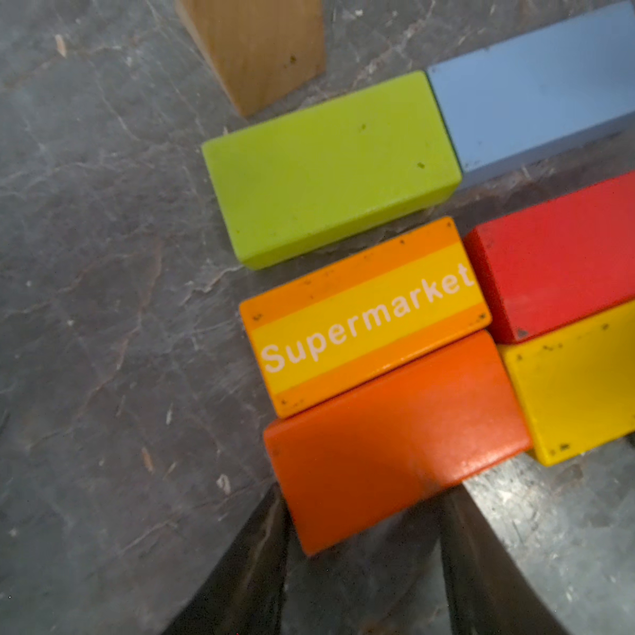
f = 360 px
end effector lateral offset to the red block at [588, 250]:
0.058 m to the right
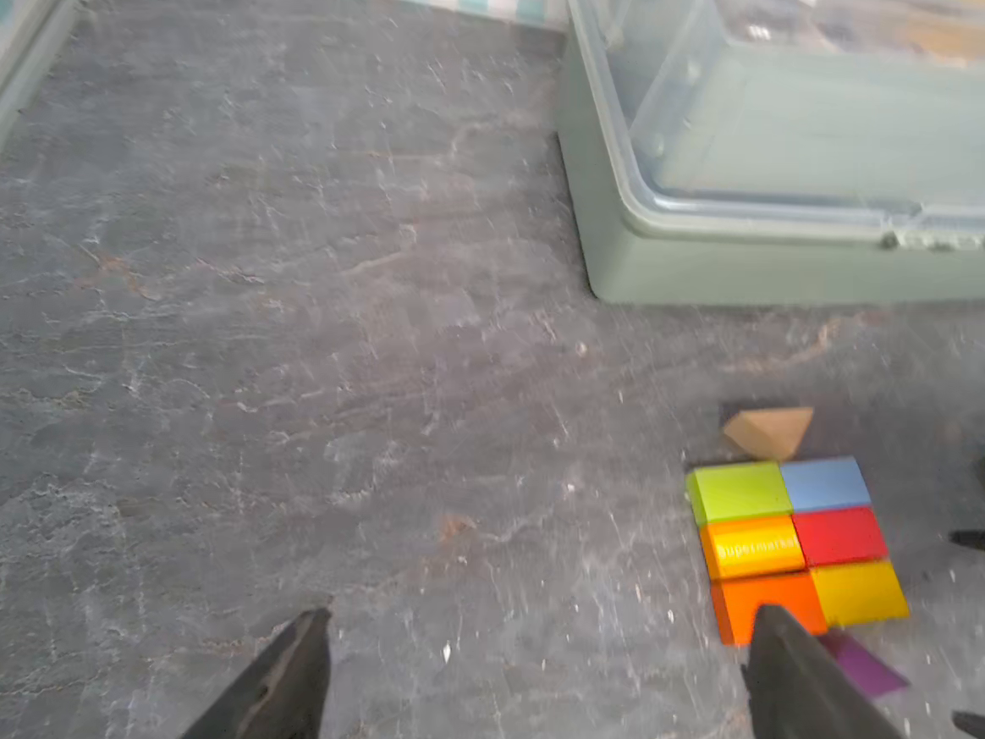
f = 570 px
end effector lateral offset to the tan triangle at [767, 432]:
0.155 m to the right
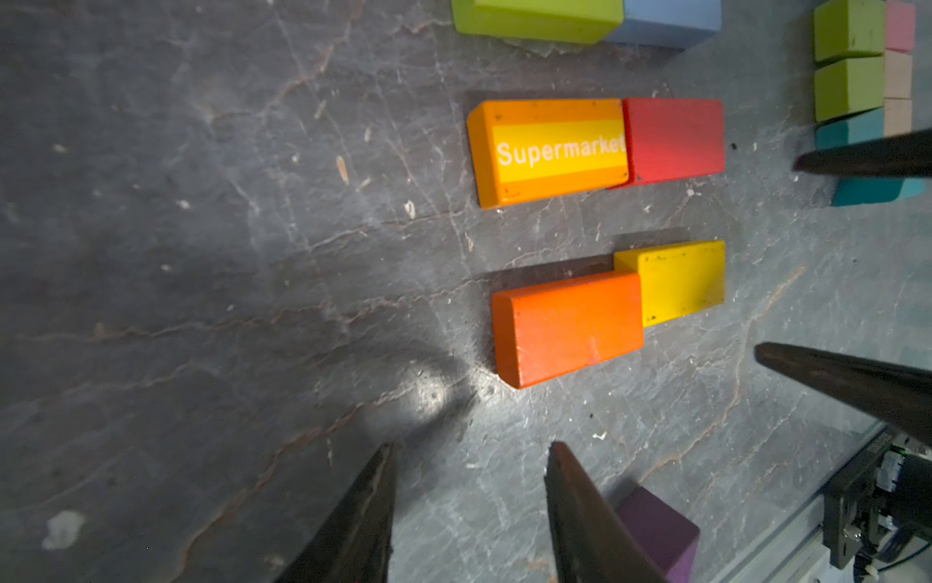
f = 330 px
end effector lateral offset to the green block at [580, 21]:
0.037 m to the right
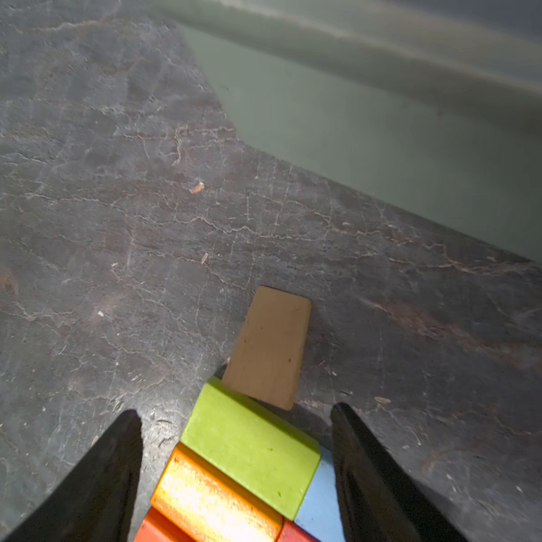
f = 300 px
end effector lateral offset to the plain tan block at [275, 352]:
0.019 m to the right
